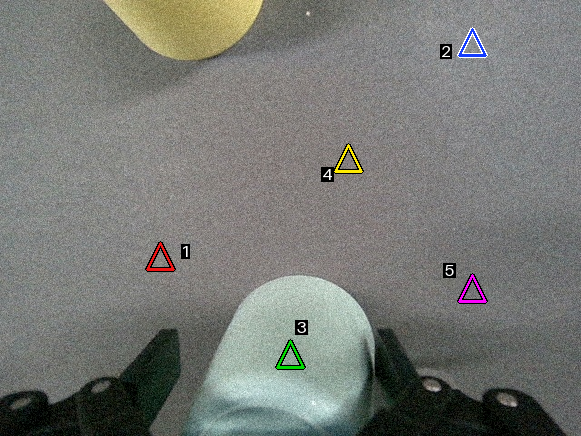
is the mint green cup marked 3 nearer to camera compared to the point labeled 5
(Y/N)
Y
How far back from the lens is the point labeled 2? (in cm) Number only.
16.3
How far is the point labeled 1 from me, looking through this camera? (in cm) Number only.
18.6
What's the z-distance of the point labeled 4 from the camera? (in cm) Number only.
17.3
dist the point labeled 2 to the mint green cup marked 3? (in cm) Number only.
16.1
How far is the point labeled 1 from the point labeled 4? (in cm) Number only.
11.0
